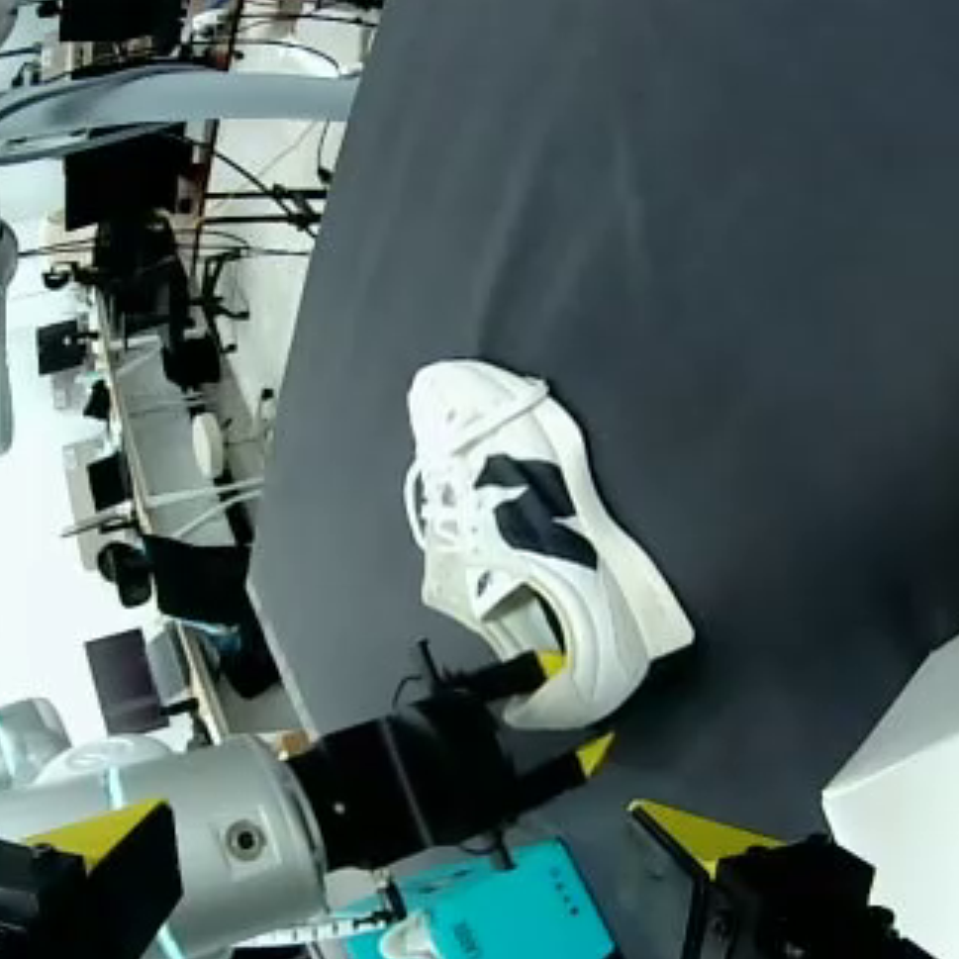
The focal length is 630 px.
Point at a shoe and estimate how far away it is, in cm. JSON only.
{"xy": [535, 568], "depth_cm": 36.0}
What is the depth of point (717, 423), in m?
0.31
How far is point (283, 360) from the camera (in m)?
2.90
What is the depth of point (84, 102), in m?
0.65
